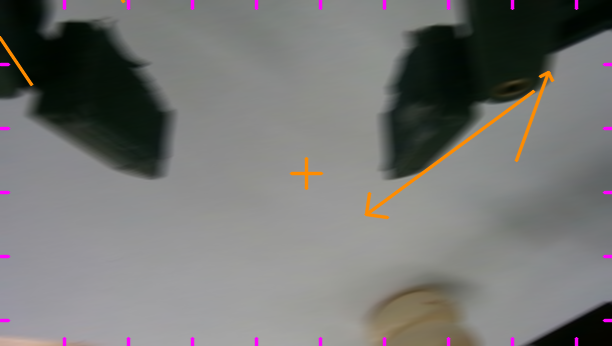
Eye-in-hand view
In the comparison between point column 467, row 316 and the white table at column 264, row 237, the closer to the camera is the white table at column 264, row 237.
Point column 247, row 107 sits 17.7 cm from the camera.
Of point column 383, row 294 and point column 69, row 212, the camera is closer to point column 69, row 212.
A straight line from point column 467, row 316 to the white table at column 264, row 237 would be 31.1 cm long.
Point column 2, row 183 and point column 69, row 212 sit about 3.6 cm from each other.
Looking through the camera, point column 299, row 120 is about 18.8 cm away.
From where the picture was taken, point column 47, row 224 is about 20.2 cm away.
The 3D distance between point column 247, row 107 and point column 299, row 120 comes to 3.1 cm.
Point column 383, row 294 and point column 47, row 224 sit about 29.5 cm from each other.
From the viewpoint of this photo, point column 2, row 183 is 18.0 cm away.
